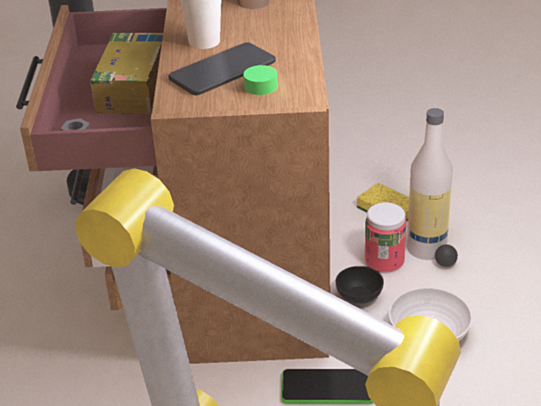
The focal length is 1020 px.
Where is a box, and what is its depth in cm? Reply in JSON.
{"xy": [128, 74], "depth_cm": 161.9}
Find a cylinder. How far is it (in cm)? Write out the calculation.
Pixel: (260, 79)
Opposite edges: (244, 79), (276, 79)
Apparent span = 276 - 244 = 32 px
True span ≈ 4.7 cm
Distance = focal length × true span / apparent span = 1020 × 4.7 / 32 = 149.8 cm
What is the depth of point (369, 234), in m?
1.864
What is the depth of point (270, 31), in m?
1.652
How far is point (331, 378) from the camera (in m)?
1.679
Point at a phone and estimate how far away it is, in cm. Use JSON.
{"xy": [324, 386], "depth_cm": 166.4}
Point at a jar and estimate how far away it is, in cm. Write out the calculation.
Pixel: (385, 237)
Opposite edges: (384, 271), (386, 203)
Apparent span = √((386 - 384)² + (271 - 203)²) = 68 px
True span ≈ 12.7 cm
Distance = focal length × true span / apparent span = 1020 × 12.7 / 68 = 190.5 cm
